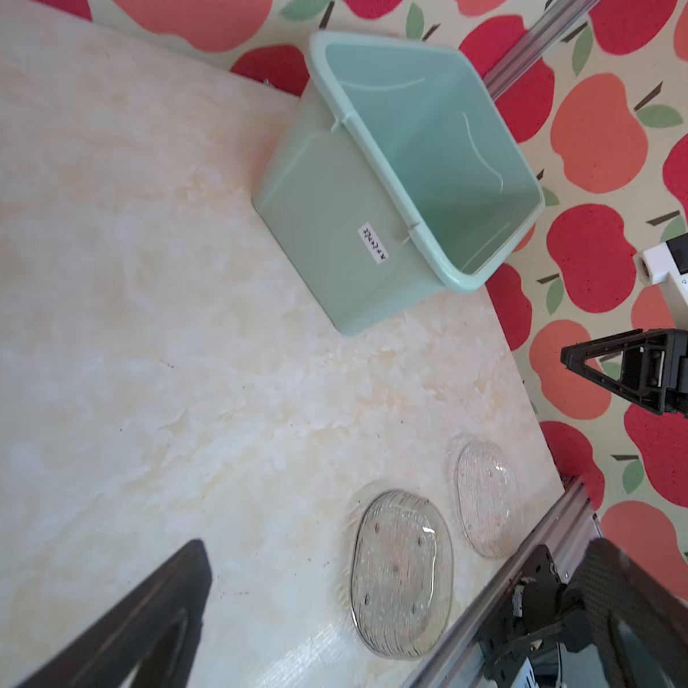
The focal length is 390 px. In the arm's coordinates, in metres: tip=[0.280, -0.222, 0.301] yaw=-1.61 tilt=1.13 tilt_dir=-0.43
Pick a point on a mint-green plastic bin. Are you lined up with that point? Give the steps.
Mint-green plastic bin: at (321, 237)
Going straight down, the gripper lands at: (148, 572)
Gap right in the image ≈ 0.068 m
Gap up in the image ≈ 0.296 m
Image right, in the arm's axes = (cos(yaw), sin(yaw)) = (cos(-1.61), sin(-1.61)) = (-0.039, -0.999)
Image up, in the arm's axes = (-sin(yaw), cos(yaw)) = (0.999, -0.039)
Move = gap right × image right + gap up × image up = 0.068 × (-0.039, -0.999) + 0.296 × (0.999, -0.039) = (0.293, -0.079) m
Target = tip + move = (0.280, -0.222) + (0.293, -0.079) = (0.573, -0.301) m
Distance to move = √(0.293² + (-0.079)²) = 0.303 m
Lined up (within 0.02 m)? 0.303 ≥ 0.02, so no
